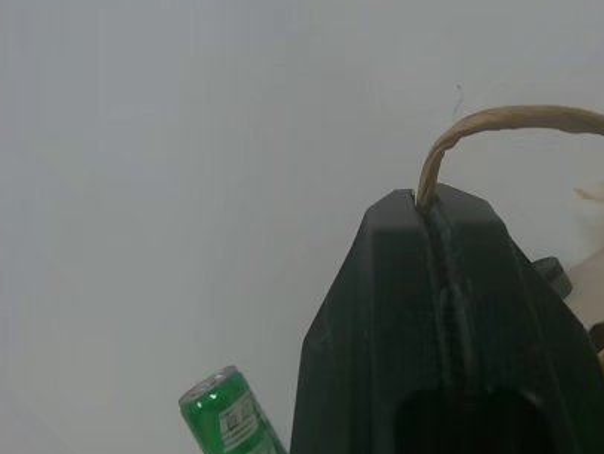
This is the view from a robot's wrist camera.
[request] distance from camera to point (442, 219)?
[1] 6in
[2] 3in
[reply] [2] 3in
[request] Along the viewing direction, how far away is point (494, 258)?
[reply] 3in
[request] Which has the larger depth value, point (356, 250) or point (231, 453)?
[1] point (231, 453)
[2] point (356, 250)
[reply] [1] point (231, 453)
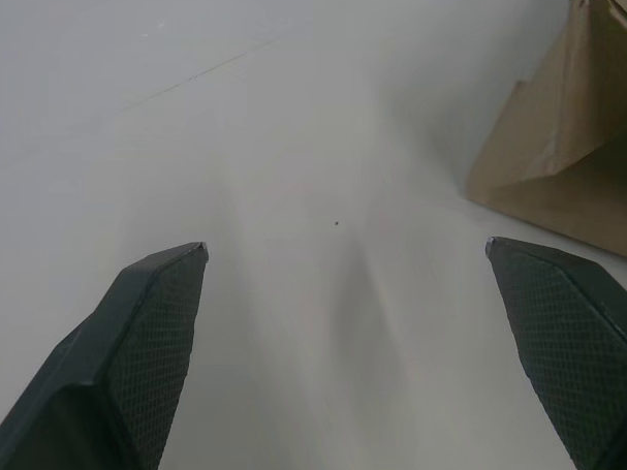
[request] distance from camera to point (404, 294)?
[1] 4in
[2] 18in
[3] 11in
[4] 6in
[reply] [4] 6in
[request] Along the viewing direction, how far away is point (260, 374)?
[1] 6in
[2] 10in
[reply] [1] 6in
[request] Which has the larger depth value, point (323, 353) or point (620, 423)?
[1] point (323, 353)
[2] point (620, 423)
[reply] [1] point (323, 353)
